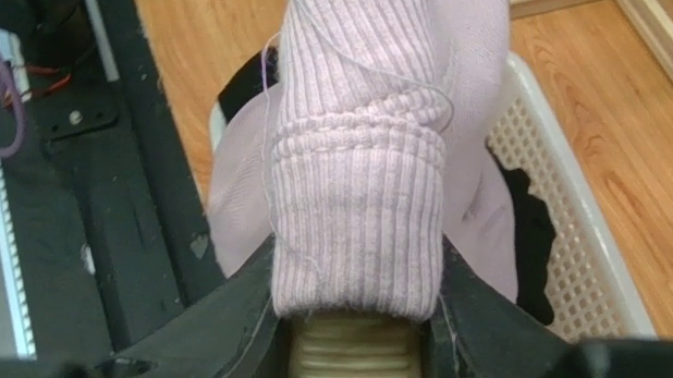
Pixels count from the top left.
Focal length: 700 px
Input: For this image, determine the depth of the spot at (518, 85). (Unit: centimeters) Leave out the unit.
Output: 57.5
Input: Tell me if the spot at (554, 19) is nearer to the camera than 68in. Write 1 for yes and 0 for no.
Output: 1
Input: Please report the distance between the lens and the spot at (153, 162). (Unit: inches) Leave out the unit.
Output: 25.2
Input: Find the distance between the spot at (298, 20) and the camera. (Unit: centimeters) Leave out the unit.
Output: 10.6
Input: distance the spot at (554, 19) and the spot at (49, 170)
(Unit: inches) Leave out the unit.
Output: 20.8
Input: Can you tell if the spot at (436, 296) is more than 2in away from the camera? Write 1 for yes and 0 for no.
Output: 1
